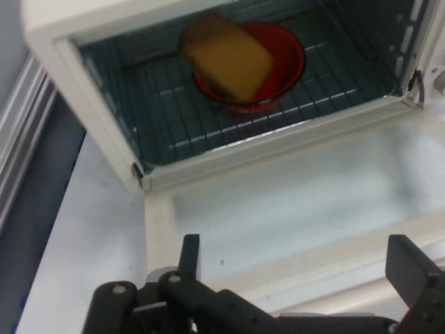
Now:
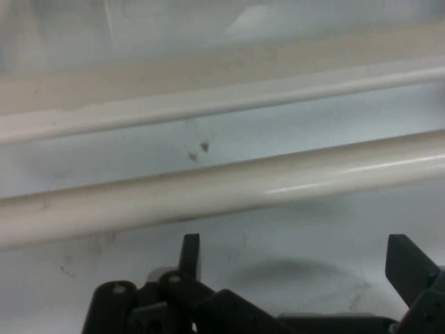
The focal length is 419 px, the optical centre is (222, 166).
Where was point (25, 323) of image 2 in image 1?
out of view
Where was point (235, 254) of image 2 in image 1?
out of view
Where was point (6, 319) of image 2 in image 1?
out of view
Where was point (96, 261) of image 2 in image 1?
out of view
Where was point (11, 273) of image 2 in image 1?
out of view
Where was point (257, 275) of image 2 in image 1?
out of view
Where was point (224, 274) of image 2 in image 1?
out of view
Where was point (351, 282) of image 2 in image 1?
out of view
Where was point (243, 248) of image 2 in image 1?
out of view
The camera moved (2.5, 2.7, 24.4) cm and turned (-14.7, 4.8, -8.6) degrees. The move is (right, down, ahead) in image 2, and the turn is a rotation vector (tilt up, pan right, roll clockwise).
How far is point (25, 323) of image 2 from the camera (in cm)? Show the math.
Match in image 1: out of view, so can't triangulate
Depth ≈ 29.4 cm
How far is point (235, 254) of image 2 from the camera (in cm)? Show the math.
Match in image 1: out of view, so can't triangulate
Depth ≈ 30.8 cm
